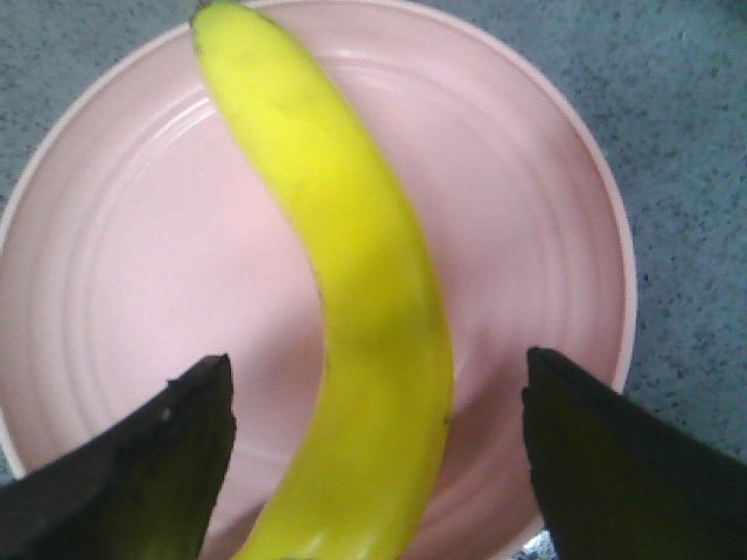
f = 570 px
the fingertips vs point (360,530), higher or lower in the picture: higher
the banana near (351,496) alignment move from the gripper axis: left: 0.5 cm / down: 2.9 cm
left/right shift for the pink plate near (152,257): left: 7.6 cm
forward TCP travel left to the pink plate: 9.3 cm
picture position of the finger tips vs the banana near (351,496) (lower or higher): higher
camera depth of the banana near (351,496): 13.7 cm
